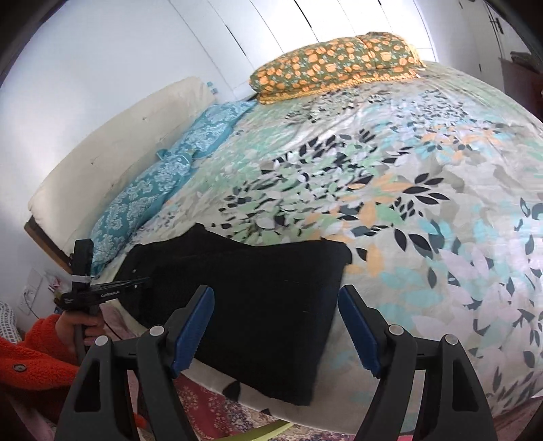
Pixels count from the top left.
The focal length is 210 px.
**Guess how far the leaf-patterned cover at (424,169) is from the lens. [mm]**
287 mm.

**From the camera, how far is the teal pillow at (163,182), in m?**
0.837 m.

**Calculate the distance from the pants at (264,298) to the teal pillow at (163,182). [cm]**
83.1 cm.

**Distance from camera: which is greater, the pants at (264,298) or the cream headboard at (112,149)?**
The cream headboard.

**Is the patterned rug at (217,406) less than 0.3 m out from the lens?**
No.

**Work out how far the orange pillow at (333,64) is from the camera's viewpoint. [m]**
0.733 m.

